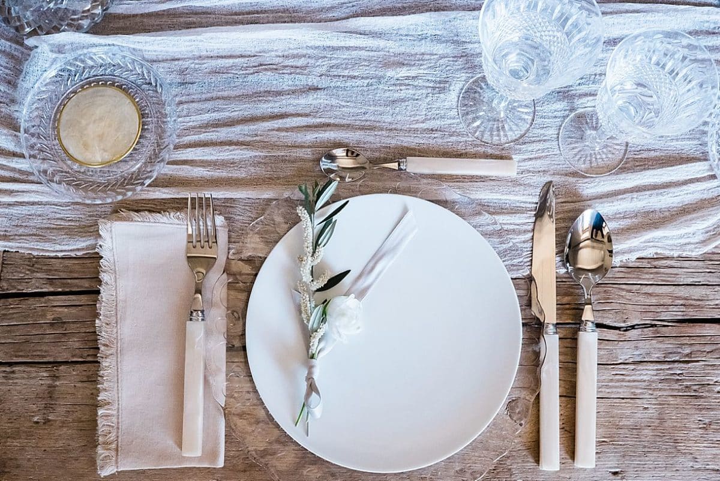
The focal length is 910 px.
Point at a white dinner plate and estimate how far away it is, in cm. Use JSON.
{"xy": [399, 343], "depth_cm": 74.9}
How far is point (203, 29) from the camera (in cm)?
83.0
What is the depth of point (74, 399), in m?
0.772
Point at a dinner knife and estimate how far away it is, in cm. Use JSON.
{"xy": [548, 322], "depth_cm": 75.5}
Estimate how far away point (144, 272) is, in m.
0.779
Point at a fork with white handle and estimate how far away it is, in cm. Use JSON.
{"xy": [197, 319], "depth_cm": 75.5}
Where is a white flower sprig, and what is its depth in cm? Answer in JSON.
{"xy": [317, 282], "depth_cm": 73.9}
